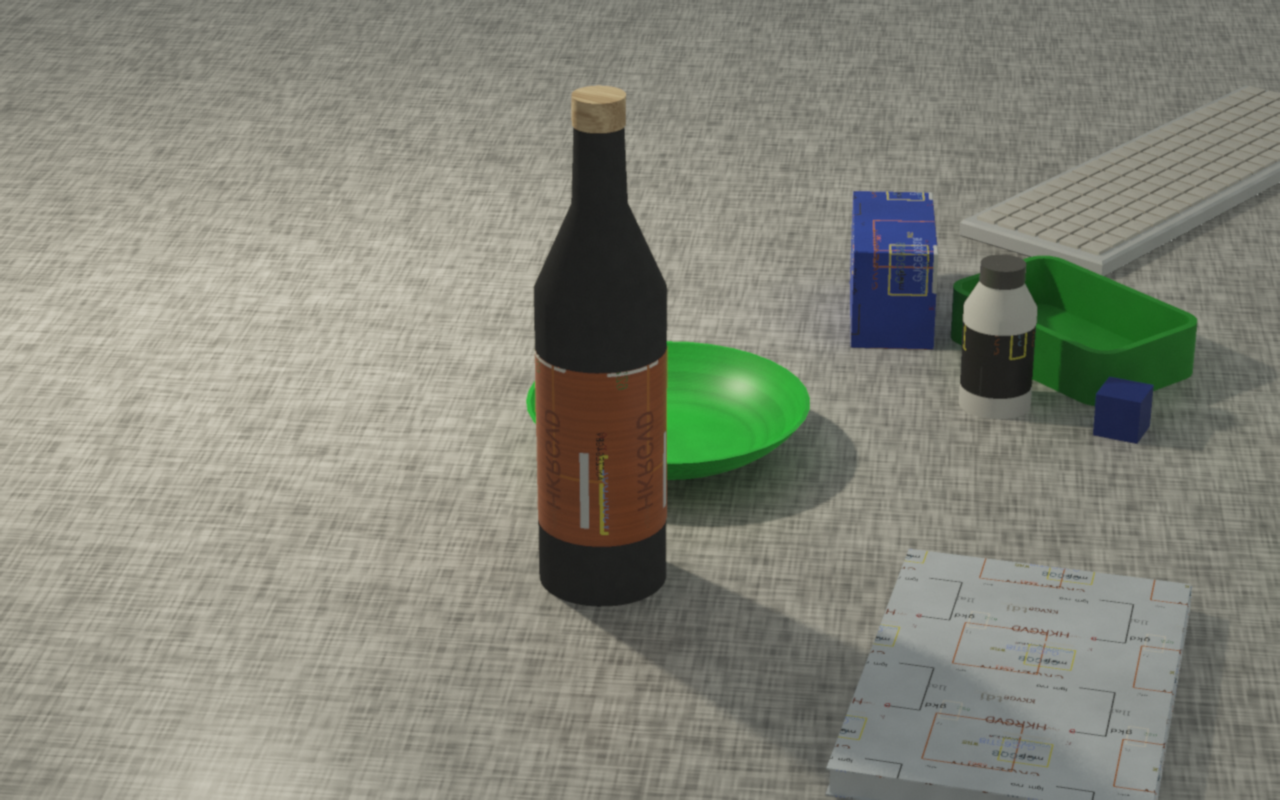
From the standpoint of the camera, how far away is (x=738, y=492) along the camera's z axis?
1.684m

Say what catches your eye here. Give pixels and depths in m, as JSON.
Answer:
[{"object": "keyboard", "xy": [1144, 187], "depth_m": 2.121}, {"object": "bottle", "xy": [601, 380], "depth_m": 1.491}]

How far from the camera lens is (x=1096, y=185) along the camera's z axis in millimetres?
2125

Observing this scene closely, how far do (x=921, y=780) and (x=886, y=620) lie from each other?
0.162 metres

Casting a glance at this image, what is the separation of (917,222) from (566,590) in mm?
482

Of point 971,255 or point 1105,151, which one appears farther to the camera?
point 1105,151

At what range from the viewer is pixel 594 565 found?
1.543 metres

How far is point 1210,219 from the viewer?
2103 mm

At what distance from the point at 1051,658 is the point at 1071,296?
1.682 feet

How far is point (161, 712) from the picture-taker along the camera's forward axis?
1451mm

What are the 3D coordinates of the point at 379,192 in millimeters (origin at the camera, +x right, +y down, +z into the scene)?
(-211, -168, 2161)

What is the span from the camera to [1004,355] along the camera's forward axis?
175.9 centimetres

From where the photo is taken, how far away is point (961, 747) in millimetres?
1388

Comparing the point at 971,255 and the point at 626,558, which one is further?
the point at 971,255

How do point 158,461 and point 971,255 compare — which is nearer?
point 158,461

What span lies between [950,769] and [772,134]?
1.007m

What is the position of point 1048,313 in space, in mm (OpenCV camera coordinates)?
(296, -63, 1930)

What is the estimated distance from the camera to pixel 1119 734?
139.9 centimetres
